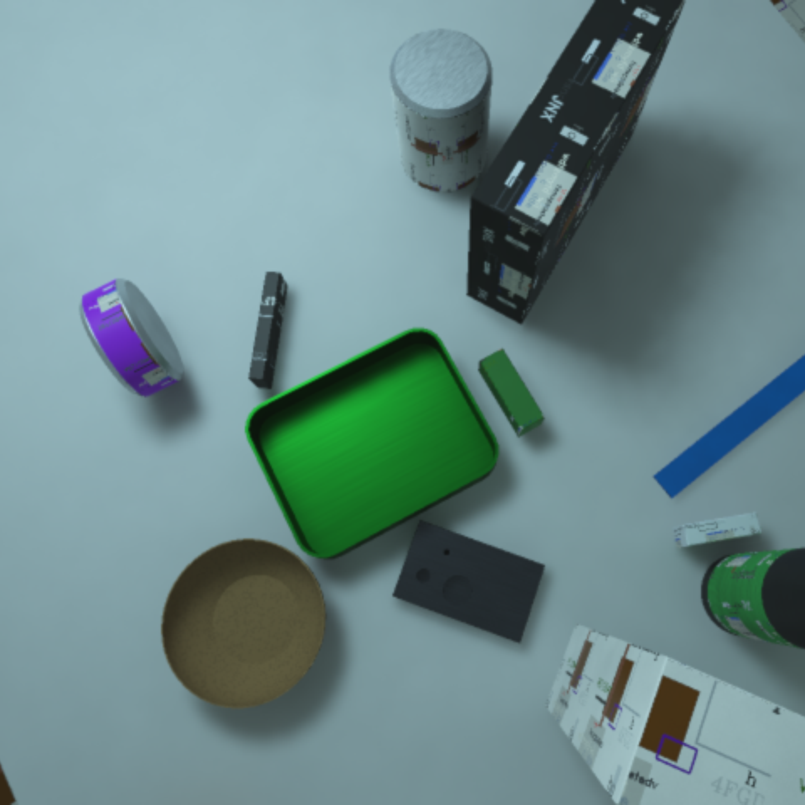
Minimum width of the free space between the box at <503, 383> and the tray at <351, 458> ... 0.018m
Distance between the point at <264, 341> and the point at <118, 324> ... 0.102m
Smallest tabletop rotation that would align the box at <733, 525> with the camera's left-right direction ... 8°
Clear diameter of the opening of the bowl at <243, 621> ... 0.109m
